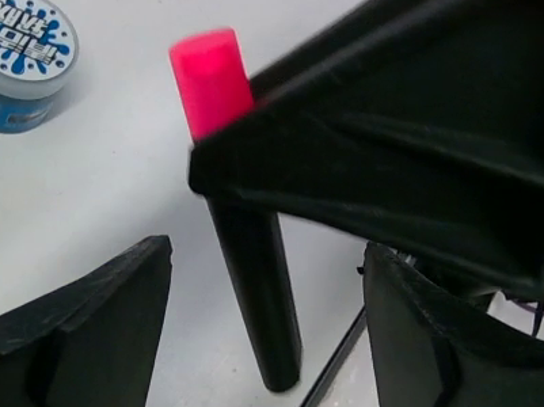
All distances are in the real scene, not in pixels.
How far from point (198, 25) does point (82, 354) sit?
0.435 m

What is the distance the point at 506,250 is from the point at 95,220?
1.017ft

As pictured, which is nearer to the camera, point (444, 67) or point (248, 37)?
point (444, 67)

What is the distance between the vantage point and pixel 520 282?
10.9 cm

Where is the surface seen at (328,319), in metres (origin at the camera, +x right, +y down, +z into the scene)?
(0.049, 0.100, 0.461)

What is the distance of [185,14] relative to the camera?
47.5cm

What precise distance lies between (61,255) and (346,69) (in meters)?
0.295

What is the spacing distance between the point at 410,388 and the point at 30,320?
0.064 metres

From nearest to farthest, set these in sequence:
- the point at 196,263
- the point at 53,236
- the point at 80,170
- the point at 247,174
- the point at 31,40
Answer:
1. the point at 247,174
2. the point at 31,40
3. the point at 53,236
4. the point at 80,170
5. the point at 196,263

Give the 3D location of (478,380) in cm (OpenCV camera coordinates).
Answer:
(2.4, 2.1, 6.2)

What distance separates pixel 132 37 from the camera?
1.428 feet

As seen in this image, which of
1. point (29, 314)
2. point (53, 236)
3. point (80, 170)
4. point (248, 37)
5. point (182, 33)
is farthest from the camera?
point (248, 37)

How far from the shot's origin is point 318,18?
1.907 ft

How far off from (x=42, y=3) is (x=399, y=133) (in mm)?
290

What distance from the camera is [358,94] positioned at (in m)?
0.107

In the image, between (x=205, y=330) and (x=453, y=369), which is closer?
(x=453, y=369)

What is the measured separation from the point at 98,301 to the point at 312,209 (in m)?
0.049

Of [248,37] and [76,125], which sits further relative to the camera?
[248,37]

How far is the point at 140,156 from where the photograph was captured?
40.6 cm

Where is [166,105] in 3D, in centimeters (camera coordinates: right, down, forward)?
(-8.6, -8.0, 43.4)

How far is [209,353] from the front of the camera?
0.388 metres

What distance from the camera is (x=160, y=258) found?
0.139 metres

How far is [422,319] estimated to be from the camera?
88 millimetres
